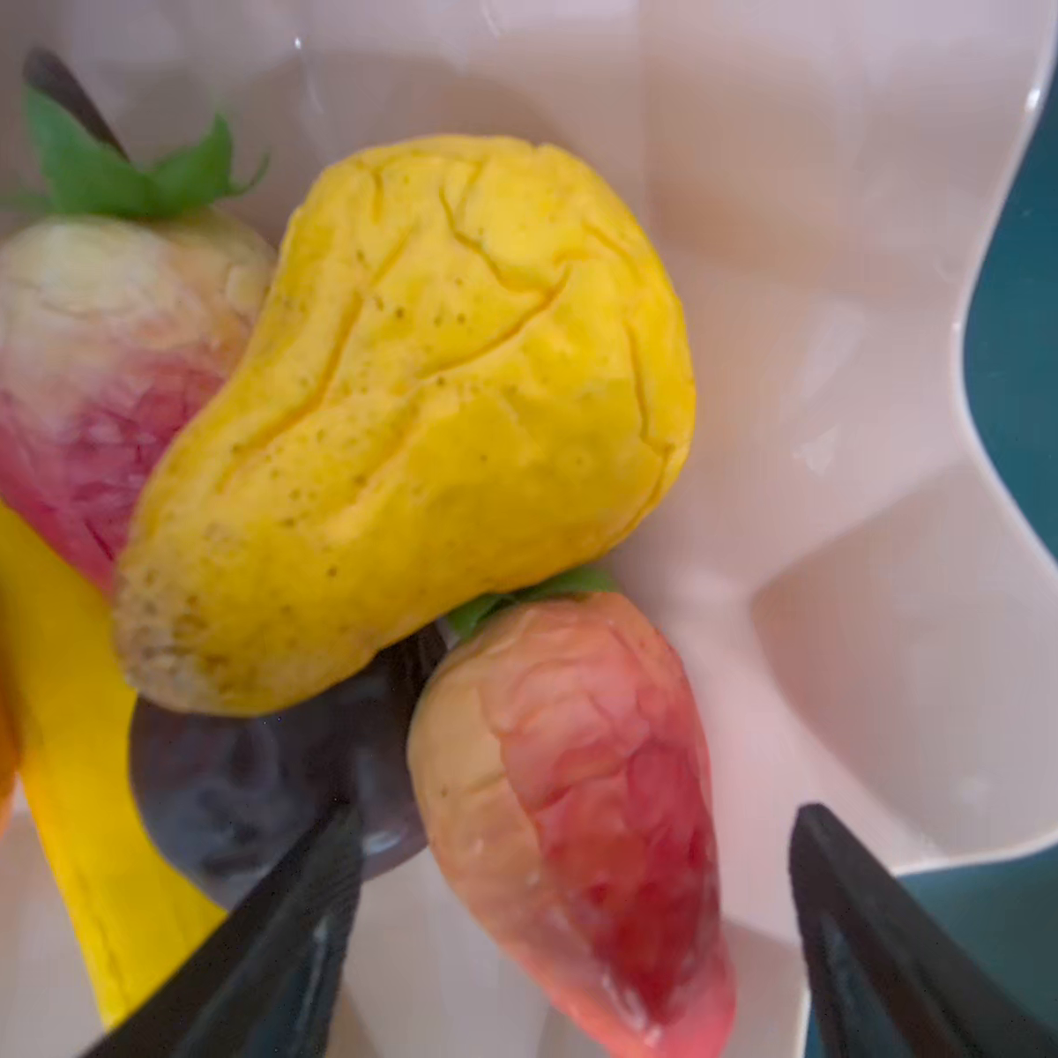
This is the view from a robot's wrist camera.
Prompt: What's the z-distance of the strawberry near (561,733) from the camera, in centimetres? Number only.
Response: 8.2

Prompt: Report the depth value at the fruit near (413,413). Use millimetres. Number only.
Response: 67

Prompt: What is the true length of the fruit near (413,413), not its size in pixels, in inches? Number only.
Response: 2.7

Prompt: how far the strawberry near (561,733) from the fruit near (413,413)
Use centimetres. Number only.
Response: 4.5

